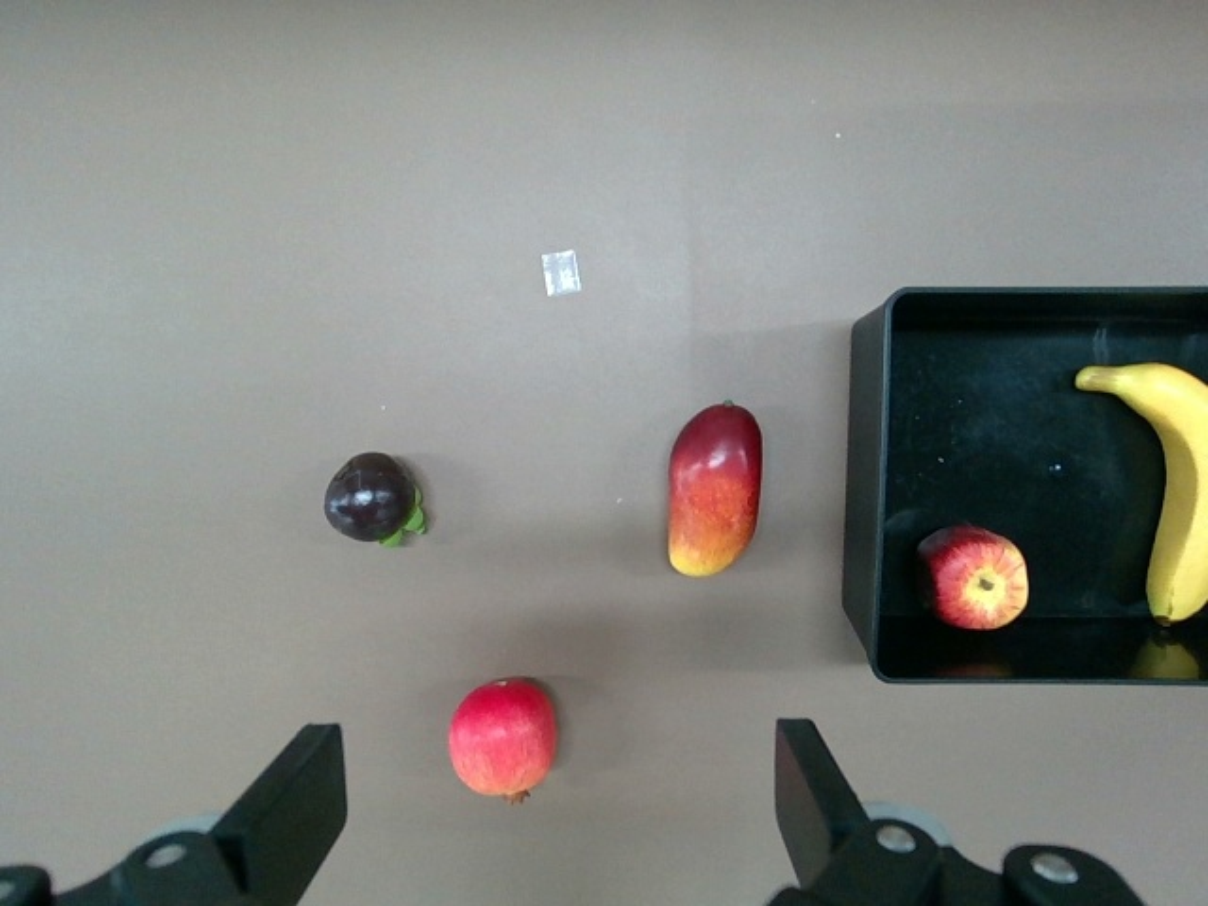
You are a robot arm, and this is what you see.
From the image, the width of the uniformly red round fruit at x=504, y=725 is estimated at 7.5 cm.
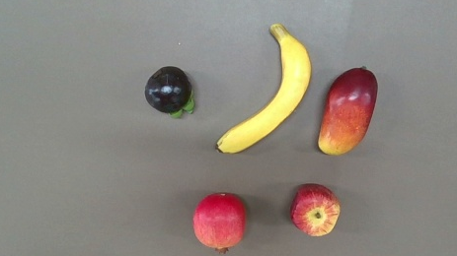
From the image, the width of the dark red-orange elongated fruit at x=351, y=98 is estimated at 5.9 cm.
